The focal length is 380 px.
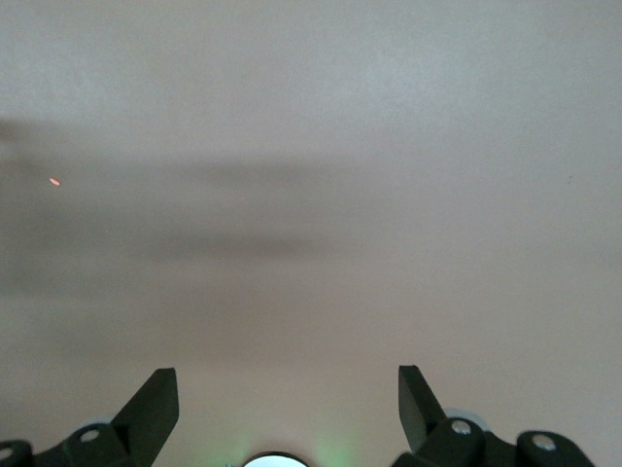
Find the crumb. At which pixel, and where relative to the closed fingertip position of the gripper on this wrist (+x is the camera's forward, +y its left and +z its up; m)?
[55,181], offset (0.368, 0.357, 0.136)

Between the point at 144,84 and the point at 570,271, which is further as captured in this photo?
the point at 570,271

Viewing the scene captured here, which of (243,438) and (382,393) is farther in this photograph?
(243,438)

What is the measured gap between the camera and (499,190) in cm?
50.0

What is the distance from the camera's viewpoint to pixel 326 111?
483mm

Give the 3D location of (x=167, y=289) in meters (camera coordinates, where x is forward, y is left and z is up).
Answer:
(0.574, 0.223, -0.083)

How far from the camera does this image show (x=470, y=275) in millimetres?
538

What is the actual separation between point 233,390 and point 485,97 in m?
0.574

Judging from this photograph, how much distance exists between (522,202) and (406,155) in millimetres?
170

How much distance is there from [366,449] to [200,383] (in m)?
0.306

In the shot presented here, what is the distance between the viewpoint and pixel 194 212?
1.754ft

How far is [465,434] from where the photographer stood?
10.0 cm

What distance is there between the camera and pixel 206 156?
1.672ft

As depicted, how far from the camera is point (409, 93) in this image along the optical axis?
1.545 ft

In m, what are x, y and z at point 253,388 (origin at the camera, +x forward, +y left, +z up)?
(0.619, 0.100, -0.253)

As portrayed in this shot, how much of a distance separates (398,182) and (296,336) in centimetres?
27.9

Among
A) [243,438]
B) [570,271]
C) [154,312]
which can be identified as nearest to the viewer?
[570,271]

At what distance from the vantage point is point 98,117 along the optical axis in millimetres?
502
